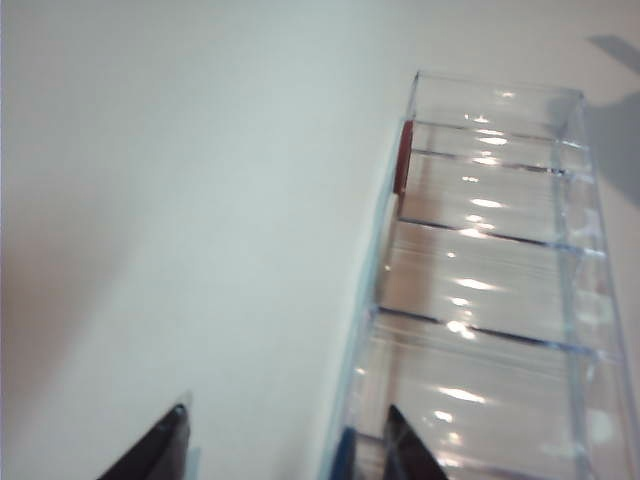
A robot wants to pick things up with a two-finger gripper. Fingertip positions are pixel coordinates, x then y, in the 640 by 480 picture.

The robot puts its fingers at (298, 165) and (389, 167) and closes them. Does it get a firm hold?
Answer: No

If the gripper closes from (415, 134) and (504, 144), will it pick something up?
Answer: No

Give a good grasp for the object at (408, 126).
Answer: [[366, 188], [427, 198]]

